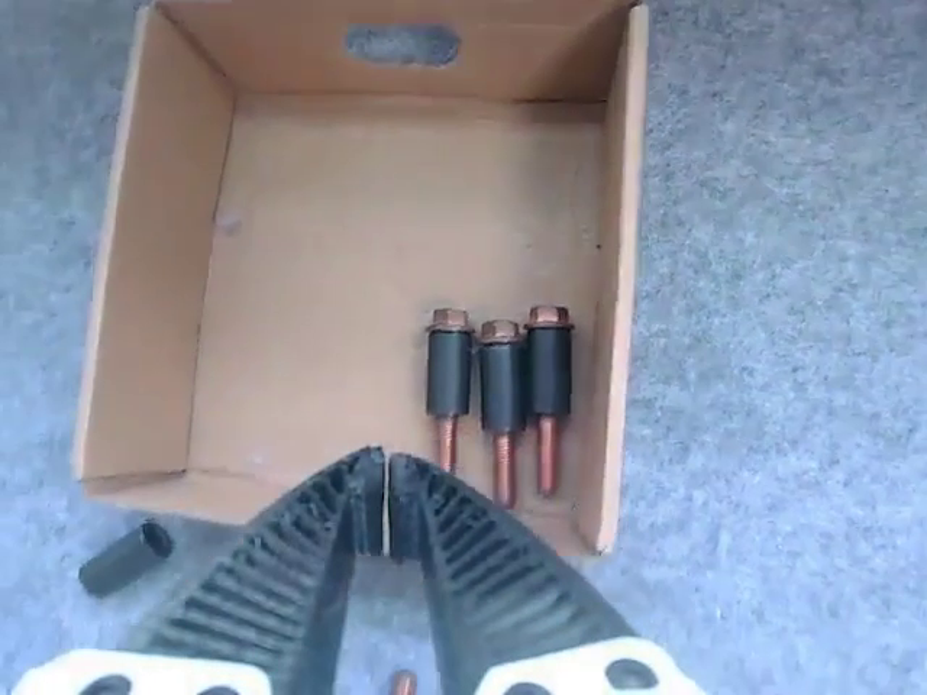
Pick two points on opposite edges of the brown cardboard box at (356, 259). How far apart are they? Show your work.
True size ~ 18.7 cm
Endpoints: (102, 241), (633, 279)
Apparent size = sqrt((633 - 102)**2 + (279 - 241)**2) = 532 px
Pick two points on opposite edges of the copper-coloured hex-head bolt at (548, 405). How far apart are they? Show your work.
True size ~ 7.7 cm
Endpoints: (548, 306), (548, 495)
Apparent size = 495 - 306 = 189 px
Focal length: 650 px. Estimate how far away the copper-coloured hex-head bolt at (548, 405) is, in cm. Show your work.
Depth = focal length * true size / apparent size = 650 * 7.7 / 189 = 26.5 cm
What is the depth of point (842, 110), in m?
0.278
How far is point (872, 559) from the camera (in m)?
0.256
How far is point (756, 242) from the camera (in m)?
0.277
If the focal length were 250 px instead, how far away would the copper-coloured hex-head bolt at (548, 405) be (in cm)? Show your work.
Depth = focal length * true size / apparent size = 250 * 7.7 / 189 = 10.2 cm
